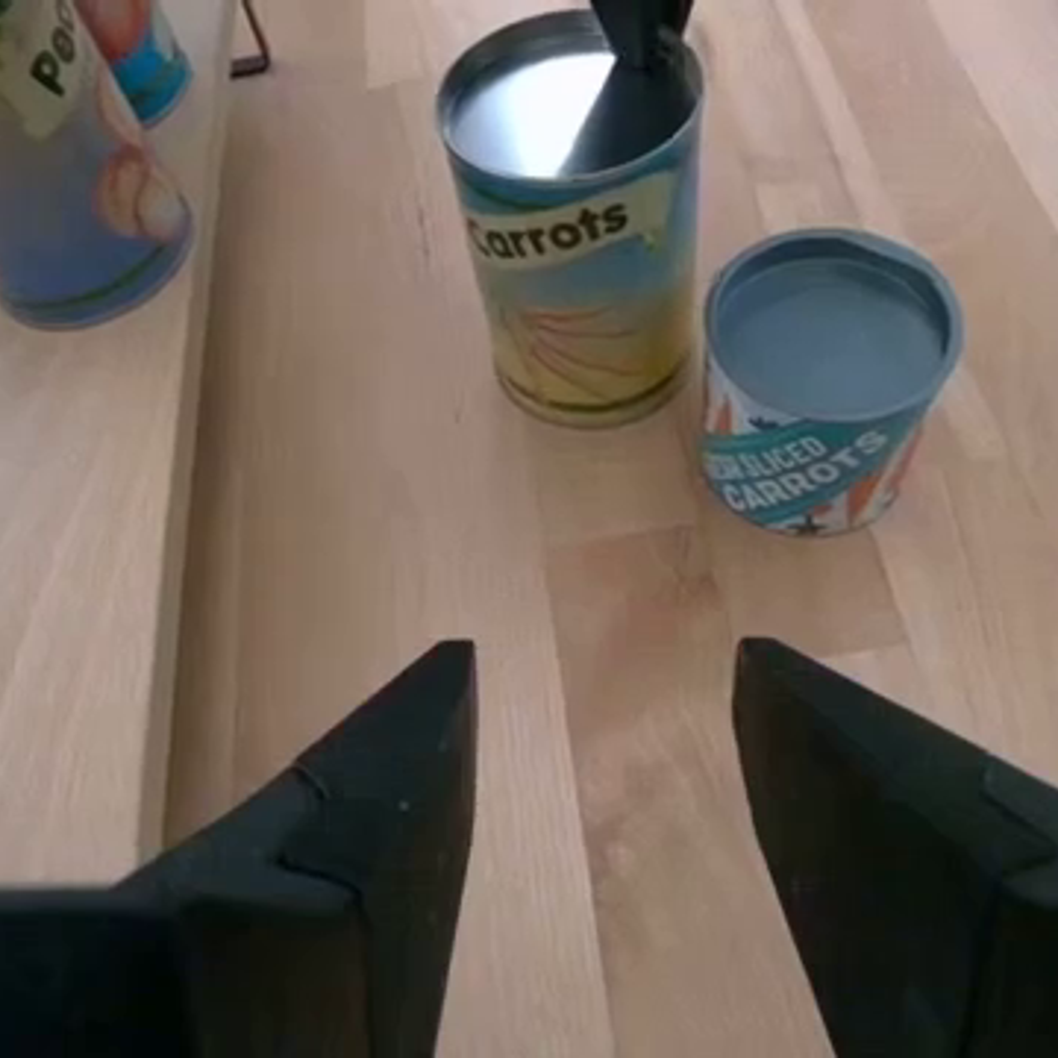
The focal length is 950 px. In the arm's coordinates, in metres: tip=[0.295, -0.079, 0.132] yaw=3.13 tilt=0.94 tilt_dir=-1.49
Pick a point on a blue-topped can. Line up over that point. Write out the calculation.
Blue-topped can: at (830, 312)
Spot straight below the gripper: (652, 924)
Error right in the image ≈ 0.058 m
Error up in the image ≈ 0.144 m
Image right, in the arm's axes = (cos(yaw), sin(yaw)) = (cos(3.13), sin(3.13)) = (-1.000, 0.012)
Image up, in the arm's axes = (-sin(yaw), cos(yaw)) = (-0.012, -1.000)
Move = error right × image right + error up × image up = 0.058 × (-1.000, 0.012) + 0.144 × (-0.012, -1.000) = (-0.060, -0.143) m
New position = tip + move = (0.295, -0.079) + (-0.060, -0.143) = (0.235, -0.222) m
Length of the move = √((-0.060)² + (-0.143)²) = 0.155 m
Lined up to begin with (within 0.02 m)? 0.155 ≥ 0.02, so no
